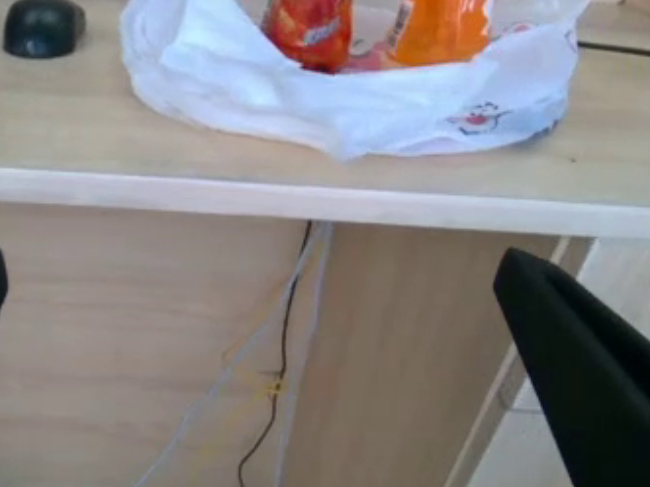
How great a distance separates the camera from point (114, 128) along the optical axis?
0.355 m

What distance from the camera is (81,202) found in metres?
0.319

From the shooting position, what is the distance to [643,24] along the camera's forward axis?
70.6cm

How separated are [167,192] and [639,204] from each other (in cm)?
24.6

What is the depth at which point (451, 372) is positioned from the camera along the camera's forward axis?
1.663 feet

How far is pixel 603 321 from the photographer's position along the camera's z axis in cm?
11.8

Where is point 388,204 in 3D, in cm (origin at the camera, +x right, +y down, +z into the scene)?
(3.1, -2.0, 34.6)

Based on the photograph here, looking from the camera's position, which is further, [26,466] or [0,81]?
[26,466]

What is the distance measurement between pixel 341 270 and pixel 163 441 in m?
0.512

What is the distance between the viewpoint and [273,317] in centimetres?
93.7

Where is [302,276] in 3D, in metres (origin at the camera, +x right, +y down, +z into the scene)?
(-0.035, 0.047, 0.892)

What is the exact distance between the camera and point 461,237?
500mm

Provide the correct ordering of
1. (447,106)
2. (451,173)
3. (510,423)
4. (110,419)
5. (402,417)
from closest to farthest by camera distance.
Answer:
(447,106) < (451,173) < (510,423) < (402,417) < (110,419)

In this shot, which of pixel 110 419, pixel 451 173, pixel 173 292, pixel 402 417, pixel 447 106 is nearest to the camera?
pixel 447 106

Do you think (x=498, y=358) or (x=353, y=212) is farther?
(x=498, y=358)

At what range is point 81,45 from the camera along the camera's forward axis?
0.456m

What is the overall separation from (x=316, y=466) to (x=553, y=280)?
808 mm

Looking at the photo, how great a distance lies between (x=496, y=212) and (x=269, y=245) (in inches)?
21.30

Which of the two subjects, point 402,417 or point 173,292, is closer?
point 402,417

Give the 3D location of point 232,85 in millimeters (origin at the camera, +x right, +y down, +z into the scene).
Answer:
(-44, -73, 300)

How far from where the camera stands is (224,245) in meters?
0.863

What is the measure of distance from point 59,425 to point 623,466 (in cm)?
109.9

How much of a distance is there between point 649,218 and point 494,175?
0.081m
